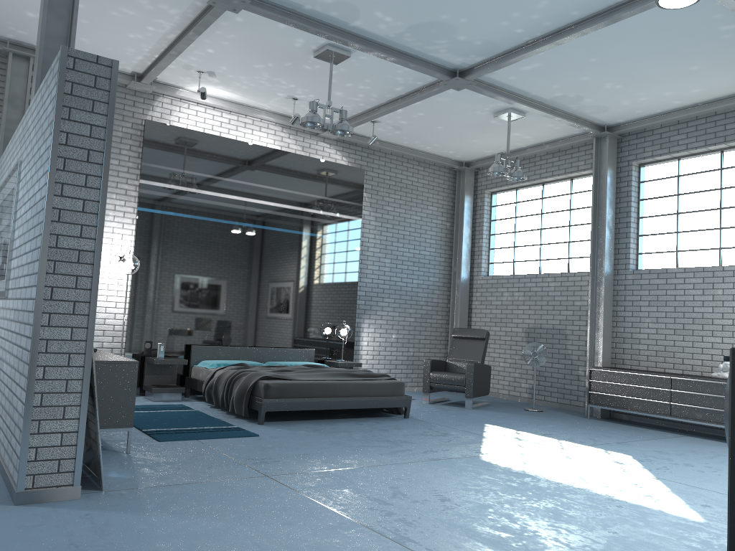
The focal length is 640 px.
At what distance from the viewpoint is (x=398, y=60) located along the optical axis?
267 inches

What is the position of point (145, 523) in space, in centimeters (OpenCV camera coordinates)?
(-111, 124, 317)

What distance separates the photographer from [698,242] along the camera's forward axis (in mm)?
8104

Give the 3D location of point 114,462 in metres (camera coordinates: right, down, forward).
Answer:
(-1.76, 1.30, 4.42)

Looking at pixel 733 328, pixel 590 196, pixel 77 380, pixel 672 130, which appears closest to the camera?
pixel 77 380

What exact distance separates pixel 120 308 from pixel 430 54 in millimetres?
4839

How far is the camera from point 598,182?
8.91m

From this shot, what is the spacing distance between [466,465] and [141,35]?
5.48 meters

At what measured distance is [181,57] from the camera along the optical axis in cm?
732

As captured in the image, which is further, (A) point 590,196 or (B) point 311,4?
(A) point 590,196

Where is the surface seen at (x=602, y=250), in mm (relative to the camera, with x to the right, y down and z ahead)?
(3235, -341, 8760)

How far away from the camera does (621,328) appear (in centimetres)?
864

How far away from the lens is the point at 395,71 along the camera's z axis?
24.2 ft

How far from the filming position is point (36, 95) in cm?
435

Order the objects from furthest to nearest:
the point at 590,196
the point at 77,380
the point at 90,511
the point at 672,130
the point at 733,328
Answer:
the point at 590,196, the point at 672,130, the point at 733,328, the point at 77,380, the point at 90,511

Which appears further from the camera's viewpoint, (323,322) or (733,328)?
(323,322)

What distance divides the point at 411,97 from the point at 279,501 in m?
5.69

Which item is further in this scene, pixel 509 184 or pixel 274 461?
pixel 509 184

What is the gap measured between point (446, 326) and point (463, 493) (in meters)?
7.02

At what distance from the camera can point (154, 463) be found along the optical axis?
175 inches

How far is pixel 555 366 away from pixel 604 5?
5.41 metres

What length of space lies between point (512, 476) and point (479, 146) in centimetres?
651

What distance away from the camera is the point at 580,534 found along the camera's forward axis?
3.40 meters
